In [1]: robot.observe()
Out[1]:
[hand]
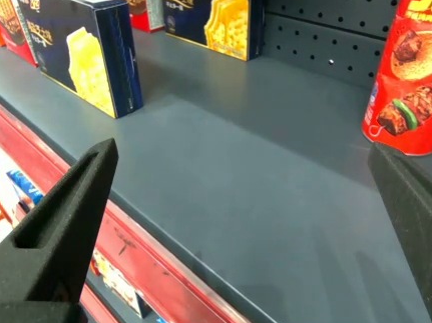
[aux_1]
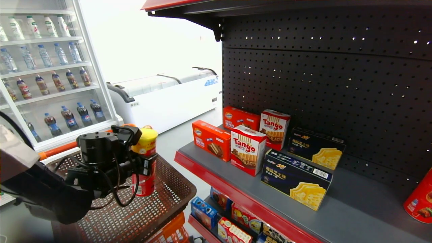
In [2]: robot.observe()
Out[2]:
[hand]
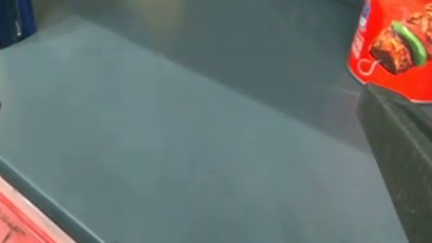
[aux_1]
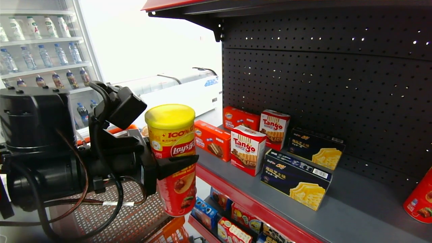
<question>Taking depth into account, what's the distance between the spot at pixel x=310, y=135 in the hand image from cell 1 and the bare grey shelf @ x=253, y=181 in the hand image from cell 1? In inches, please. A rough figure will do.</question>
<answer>About 4 in, straight-line.</answer>
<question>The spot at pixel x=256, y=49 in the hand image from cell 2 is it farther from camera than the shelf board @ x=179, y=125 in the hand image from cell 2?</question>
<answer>yes</answer>
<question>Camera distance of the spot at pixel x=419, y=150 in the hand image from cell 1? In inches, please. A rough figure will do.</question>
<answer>Looks like 12 in.</answer>
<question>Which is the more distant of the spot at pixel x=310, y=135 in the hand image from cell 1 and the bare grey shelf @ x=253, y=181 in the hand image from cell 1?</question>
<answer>The spot at pixel x=310, y=135 in the hand image from cell 1 is farther.</answer>
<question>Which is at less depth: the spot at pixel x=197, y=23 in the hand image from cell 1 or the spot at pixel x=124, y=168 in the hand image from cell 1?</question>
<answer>The spot at pixel x=124, y=168 in the hand image from cell 1, it seems.</answer>
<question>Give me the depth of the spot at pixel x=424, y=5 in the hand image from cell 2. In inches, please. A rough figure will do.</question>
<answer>The spot at pixel x=424, y=5 in the hand image from cell 2 sits about 12 in away.</answer>
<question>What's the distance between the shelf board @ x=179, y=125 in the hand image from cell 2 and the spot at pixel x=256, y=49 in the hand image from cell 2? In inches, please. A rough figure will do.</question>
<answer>4 in or so.</answer>
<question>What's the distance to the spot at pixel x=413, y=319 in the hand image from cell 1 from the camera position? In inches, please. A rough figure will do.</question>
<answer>8 in, roughly.</answer>
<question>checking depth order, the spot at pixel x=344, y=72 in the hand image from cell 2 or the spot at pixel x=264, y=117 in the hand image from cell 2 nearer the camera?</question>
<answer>I'd say the spot at pixel x=264, y=117 in the hand image from cell 2.</answer>
